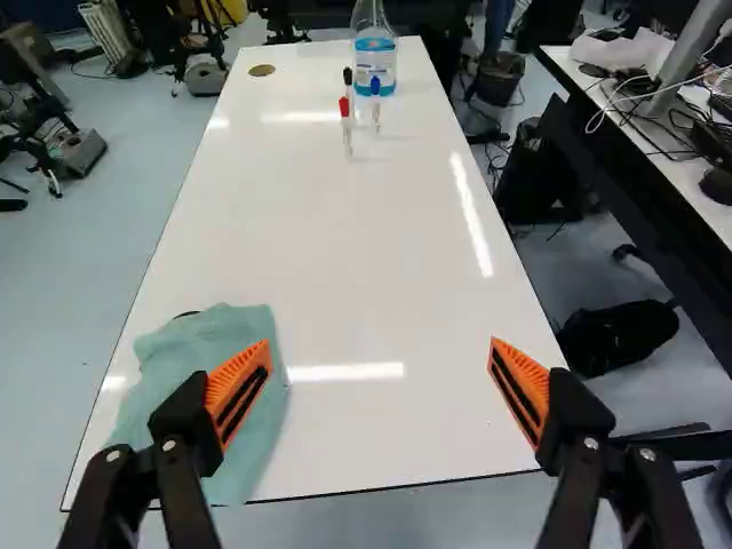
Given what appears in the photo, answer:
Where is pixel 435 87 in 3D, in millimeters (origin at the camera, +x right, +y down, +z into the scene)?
(160, -542, 736)

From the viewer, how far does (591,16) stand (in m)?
2.880

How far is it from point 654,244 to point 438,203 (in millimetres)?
515

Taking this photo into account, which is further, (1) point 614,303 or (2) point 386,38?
(1) point 614,303

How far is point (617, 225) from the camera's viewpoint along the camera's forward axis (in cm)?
151.3

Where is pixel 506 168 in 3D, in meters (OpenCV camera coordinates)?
(0.682, -0.618, 1.428)

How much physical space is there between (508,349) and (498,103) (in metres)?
2.177

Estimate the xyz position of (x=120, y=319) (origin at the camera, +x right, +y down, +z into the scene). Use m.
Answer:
(-1.182, 0.155, 1.238)

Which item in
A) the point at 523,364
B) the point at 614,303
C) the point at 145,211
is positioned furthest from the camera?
the point at 145,211

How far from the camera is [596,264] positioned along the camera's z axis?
1385 mm

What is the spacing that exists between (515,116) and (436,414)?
249.1cm

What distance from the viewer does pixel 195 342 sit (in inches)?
12.88

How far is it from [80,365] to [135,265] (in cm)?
51.5

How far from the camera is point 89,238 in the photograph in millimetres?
1497

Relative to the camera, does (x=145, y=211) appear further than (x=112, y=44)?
No

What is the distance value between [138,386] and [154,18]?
3.583m

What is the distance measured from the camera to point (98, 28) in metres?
2.277

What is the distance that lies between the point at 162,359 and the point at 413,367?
0.982 feet

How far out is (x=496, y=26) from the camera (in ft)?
6.673

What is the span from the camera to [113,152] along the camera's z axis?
190.1 cm

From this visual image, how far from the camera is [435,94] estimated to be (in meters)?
0.718

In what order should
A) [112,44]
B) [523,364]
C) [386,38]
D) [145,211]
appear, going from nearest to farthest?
[523,364], [386,38], [145,211], [112,44]

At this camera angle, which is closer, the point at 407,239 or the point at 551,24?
the point at 407,239
